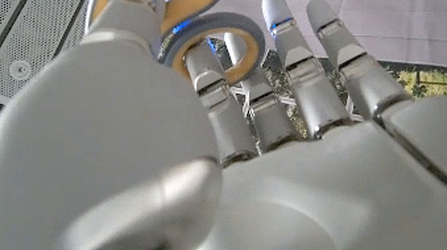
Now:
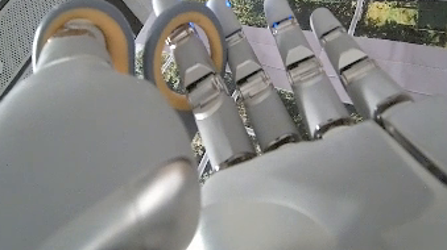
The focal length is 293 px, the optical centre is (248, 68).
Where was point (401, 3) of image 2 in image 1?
out of view
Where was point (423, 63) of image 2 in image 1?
[446, 10]
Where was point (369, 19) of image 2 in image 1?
out of view
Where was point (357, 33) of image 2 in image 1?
out of view
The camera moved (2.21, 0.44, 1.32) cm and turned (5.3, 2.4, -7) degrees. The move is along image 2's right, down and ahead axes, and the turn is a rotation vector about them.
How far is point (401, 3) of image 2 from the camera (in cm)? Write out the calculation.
In image 1: out of view, so can't triangulate
Depth ≈ 66.4 cm
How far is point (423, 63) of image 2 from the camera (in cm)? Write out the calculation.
In image 1: (446, 10)
Lens distortion: small
Corrected for the turn = (446, 10) rotated by (-5.3, -2.4, 7) degrees = (430, 62)
Disparity in x = 430 - 423 = 7 px, too small to triangulate
Depth ≈ 57.3 cm
